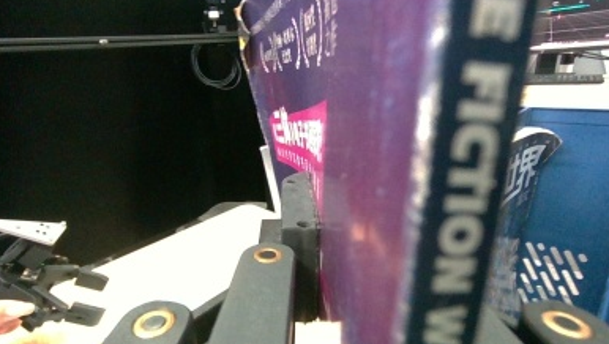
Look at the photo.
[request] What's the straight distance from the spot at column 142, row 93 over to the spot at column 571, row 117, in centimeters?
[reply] Approximately 149.1 centimeters.
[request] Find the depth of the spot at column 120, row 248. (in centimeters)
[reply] About 152.9 centimeters from the camera.
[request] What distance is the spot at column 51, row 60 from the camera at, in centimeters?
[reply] Maybe 117.6 centimeters.
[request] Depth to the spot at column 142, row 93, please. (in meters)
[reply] It's roughly 1.440 meters from the lens.
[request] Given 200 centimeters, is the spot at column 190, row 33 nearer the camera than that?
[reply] Yes.
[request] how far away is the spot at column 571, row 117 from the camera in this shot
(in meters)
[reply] Roughly 0.304 meters from the viewpoint.
